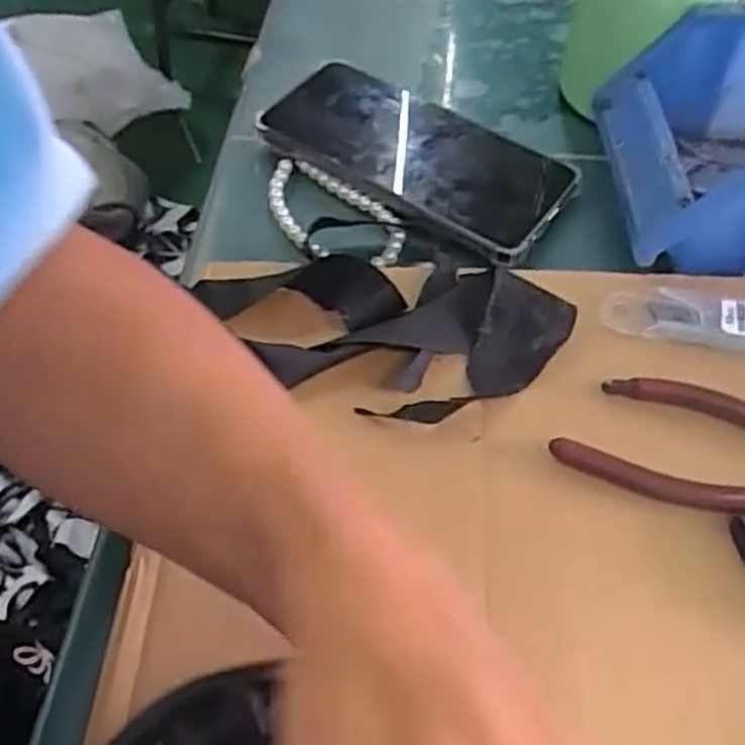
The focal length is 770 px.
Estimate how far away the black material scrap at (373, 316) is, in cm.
32.8
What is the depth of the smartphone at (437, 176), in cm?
40.3
